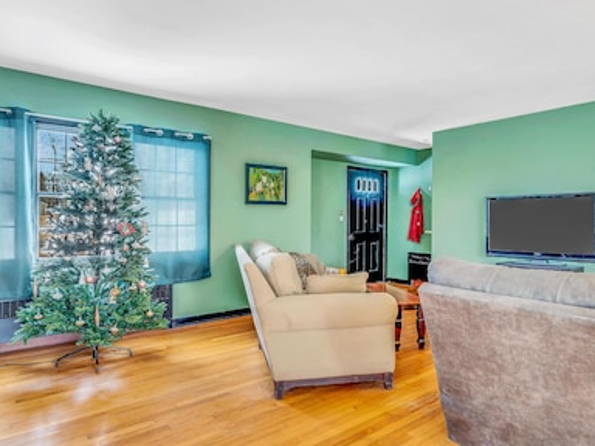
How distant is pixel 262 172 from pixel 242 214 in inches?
24.0

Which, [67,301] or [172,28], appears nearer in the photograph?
[172,28]

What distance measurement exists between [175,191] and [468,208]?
377 cm

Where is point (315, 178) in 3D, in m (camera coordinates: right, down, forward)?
(0.31, -0.71, 6.55)

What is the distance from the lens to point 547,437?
1.54 m

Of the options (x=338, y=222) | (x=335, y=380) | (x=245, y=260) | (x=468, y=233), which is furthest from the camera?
(x=338, y=222)

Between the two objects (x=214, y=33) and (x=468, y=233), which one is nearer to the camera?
(x=214, y=33)

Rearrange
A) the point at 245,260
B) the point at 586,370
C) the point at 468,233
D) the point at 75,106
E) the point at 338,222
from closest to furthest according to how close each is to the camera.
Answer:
the point at 586,370
the point at 245,260
the point at 75,106
the point at 468,233
the point at 338,222

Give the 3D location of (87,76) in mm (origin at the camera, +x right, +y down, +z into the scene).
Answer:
(-1916, -1344, 3878)

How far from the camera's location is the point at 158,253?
440 cm

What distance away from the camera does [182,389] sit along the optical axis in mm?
2905

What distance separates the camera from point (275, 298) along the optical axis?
2735 millimetres

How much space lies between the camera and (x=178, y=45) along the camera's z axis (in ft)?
10.3

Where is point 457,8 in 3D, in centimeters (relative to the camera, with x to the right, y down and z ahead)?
(100, -133, 247)

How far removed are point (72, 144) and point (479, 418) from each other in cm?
404

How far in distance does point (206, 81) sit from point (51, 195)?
5.83 ft

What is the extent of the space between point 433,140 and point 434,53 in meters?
2.84

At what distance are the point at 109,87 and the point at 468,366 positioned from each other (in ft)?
13.5

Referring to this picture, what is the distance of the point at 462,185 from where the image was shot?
18.0ft

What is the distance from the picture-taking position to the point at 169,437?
227cm

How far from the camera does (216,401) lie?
8.84ft

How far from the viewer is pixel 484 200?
5205 millimetres

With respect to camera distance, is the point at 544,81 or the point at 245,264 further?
the point at 544,81
